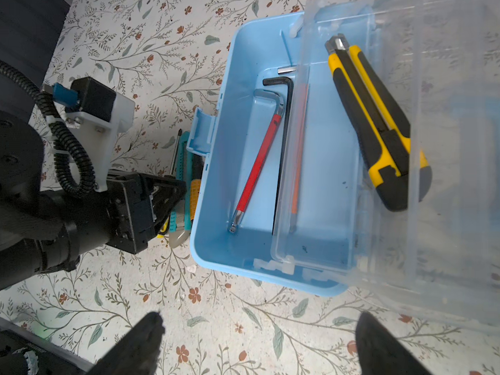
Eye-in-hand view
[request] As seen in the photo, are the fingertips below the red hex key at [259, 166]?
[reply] Yes.
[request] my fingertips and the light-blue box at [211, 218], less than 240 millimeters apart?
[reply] Yes
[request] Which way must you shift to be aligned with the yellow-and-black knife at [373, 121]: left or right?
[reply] Right, no doubt.
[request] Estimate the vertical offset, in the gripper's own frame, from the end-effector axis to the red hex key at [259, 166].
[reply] In the tool frame, the vertical correction needed to align with the red hex key at [259, 166] is 1.0 inches down.
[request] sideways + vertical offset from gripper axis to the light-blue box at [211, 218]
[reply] To line the gripper up with the light-blue box at [211, 218] in its own frame, it should move 2.0 inches to the left and 2.3 inches down.
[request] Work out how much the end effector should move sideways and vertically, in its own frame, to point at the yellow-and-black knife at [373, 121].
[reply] You'd move 3.6 inches to the right and 1.9 inches up.
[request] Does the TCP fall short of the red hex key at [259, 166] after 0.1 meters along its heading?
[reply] Yes
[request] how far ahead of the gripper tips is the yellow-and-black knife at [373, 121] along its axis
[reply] 5.1 inches or so.
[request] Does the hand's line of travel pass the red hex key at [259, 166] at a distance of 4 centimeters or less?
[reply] Yes
